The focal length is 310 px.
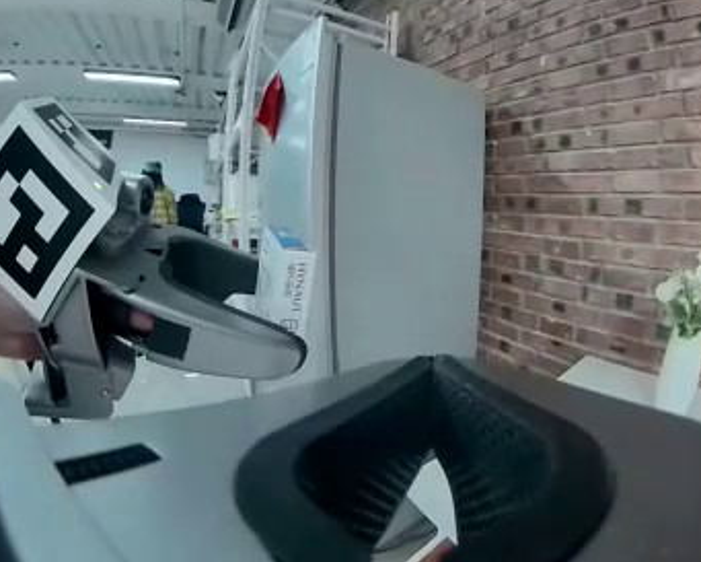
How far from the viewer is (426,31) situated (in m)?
1.032

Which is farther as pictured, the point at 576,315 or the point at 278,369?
the point at 576,315

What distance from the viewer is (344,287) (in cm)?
69.1

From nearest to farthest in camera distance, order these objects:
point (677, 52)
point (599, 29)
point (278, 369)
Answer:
point (278, 369)
point (677, 52)
point (599, 29)

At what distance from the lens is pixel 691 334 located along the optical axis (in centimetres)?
33.7

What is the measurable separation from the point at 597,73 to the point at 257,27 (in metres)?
1.114

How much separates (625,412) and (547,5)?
106.3 centimetres

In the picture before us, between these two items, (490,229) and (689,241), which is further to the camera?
(490,229)

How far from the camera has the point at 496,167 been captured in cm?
85.1

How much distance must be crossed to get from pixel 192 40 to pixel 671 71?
4.264 meters

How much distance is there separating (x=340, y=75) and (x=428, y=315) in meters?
0.633

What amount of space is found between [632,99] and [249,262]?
0.828 meters

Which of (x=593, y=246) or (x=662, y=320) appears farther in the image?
(x=593, y=246)

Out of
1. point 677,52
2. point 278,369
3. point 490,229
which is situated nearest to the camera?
point 278,369

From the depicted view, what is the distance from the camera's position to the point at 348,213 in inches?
25.81

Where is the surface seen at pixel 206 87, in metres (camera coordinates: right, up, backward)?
(-2.110, 2.478, -3.754)

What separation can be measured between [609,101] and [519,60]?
336 mm

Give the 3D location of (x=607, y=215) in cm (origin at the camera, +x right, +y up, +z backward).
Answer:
(60.9, 13.5, -57.1)

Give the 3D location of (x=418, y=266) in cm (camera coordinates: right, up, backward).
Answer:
(16.9, 3.4, -78.3)

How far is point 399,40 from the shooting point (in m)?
1.202

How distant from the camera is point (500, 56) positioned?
0.743m

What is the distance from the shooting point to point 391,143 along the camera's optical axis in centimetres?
66.0

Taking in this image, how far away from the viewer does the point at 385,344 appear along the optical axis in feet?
2.574
